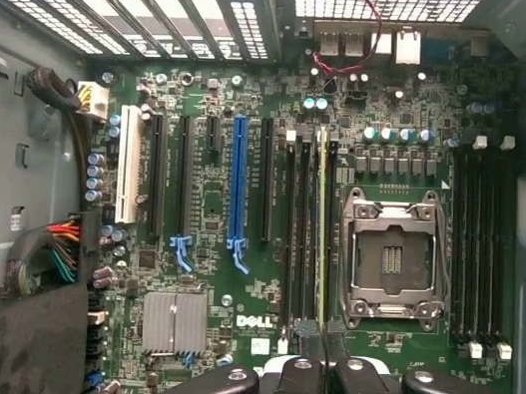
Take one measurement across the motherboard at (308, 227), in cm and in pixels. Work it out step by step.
True span ≈ 30.1 cm
Endpoints: (102, 238), (507, 217)
Span in the image = sqrt((507 - 102)^2 + (238 - 217)^2) = 406 px
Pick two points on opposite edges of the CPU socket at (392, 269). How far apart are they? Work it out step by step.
True span ≈ 8.4 cm
Endpoints: (391, 317), (394, 203)
Span in the image = sqrt((394 - 391)^2 + (317 - 203)^2) = 114 px
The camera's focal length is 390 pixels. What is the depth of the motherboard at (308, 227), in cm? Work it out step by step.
Depth = focal length * true span / span in the image = 390 * 30.1 / 406 = 28.9 cm
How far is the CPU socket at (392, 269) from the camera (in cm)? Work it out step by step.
Depth = focal length * true span / span in the image = 390 * 8.4 / 114 = 28.7 cm
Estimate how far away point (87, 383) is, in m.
0.279
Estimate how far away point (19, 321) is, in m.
0.207
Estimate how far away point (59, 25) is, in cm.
24.2
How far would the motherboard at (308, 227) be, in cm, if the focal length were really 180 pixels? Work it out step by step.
Depth = focal length * true span / span in the image = 180 * 30.1 / 406 = 13.3 cm
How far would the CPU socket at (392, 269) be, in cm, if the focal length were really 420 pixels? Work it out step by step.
Depth = focal length * true span / span in the image = 420 * 8.4 / 114 = 30.9 cm
